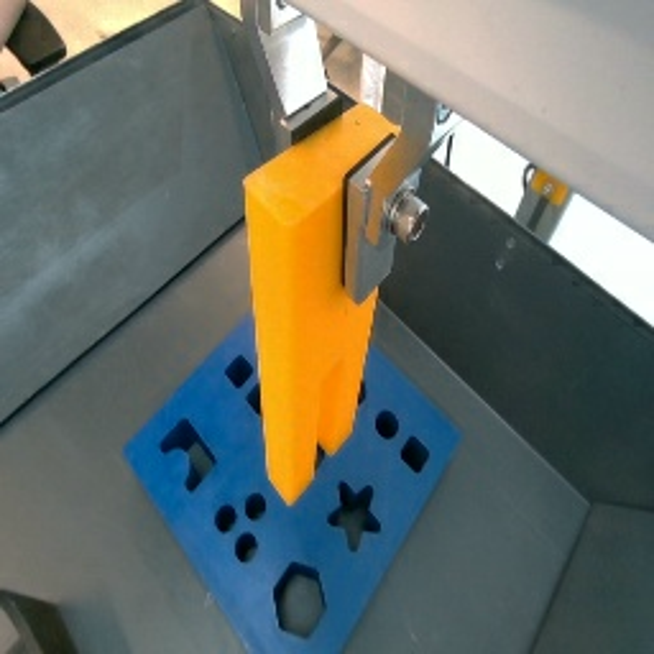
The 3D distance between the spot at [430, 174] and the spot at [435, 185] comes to 1 cm.
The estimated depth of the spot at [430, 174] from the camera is 41 cm.
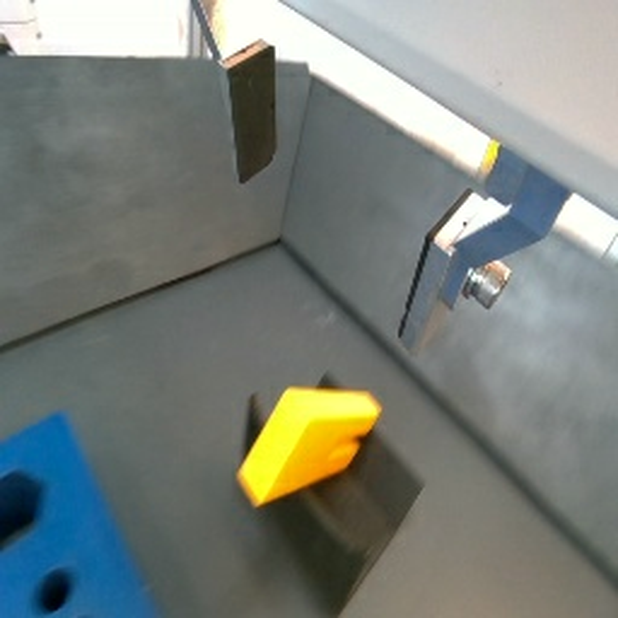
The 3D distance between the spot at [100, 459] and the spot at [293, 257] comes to 33 cm.
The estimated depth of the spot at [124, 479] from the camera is 31 cm.
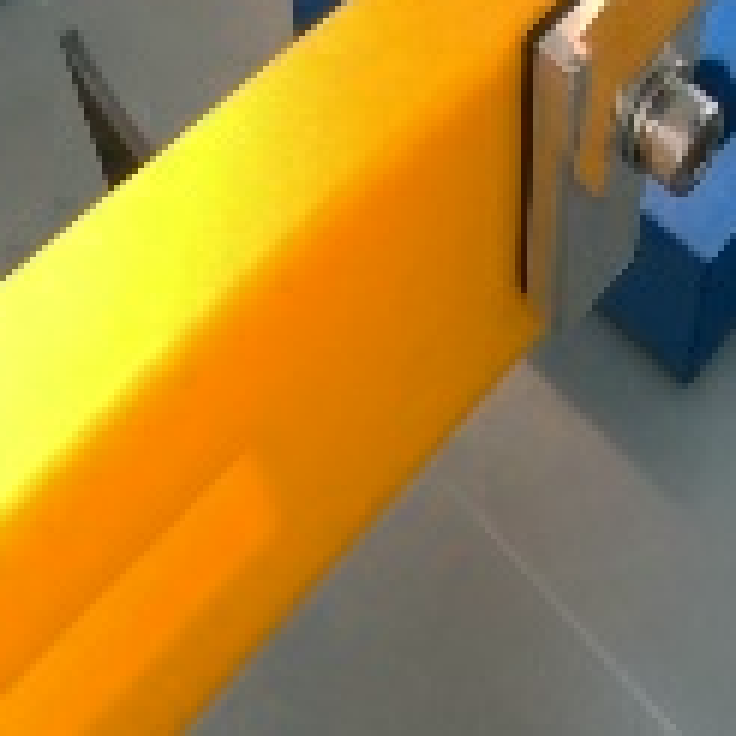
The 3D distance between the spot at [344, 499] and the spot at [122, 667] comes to 4 cm.
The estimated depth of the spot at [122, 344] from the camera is 11 cm.
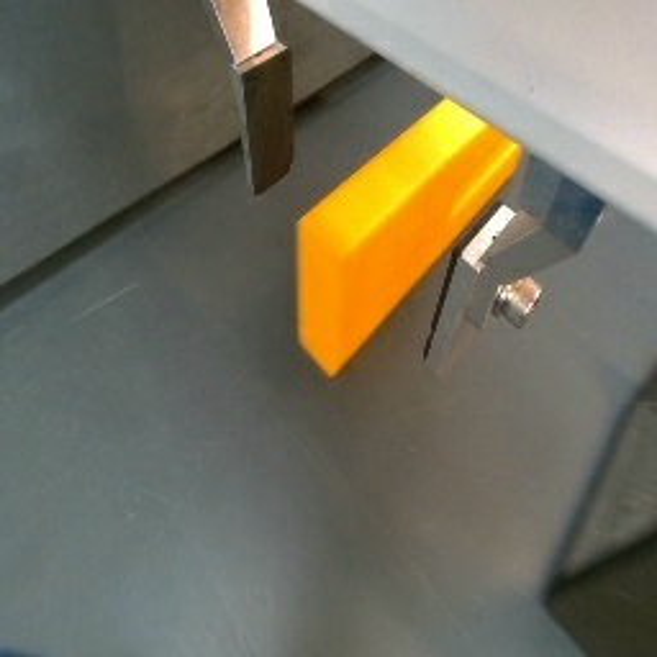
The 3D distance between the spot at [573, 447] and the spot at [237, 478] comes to 13 cm.
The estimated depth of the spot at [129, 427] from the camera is 15 cm.
